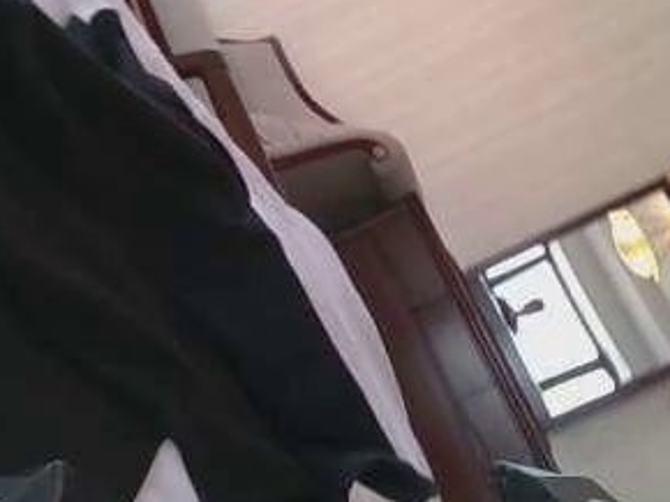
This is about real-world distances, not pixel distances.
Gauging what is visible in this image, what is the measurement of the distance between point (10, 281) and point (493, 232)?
11.425ft

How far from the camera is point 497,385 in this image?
311.3cm

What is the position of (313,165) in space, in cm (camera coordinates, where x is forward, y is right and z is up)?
(324.2, -8.4, 30.3)

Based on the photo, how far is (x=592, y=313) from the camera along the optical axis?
354.6cm

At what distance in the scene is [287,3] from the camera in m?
4.260

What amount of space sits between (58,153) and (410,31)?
3.799m

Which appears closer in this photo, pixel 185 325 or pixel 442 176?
pixel 185 325

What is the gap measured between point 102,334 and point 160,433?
2.57 inches

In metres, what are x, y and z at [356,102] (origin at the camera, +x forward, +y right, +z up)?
(4.042, 0.088, 0.651)

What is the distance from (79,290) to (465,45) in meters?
3.785

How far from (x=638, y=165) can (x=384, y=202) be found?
1055mm

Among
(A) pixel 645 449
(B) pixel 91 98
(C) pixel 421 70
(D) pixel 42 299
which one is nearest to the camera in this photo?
(D) pixel 42 299

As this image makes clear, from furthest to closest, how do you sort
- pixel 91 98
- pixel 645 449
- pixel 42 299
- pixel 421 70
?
1. pixel 421 70
2. pixel 645 449
3. pixel 91 98
4. pixel 42 299

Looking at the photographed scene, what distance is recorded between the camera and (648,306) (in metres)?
3.506

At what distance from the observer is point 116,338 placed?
41.6cm

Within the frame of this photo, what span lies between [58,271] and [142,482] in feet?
0.337

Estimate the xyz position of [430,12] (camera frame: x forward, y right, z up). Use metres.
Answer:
(4.089, 0.414, 1.052)

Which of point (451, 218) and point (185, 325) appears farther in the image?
point (451, 218)

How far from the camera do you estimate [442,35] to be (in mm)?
4041

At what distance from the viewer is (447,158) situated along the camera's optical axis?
3.883m

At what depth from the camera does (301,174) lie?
3.280 meters

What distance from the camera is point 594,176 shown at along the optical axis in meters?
3.726
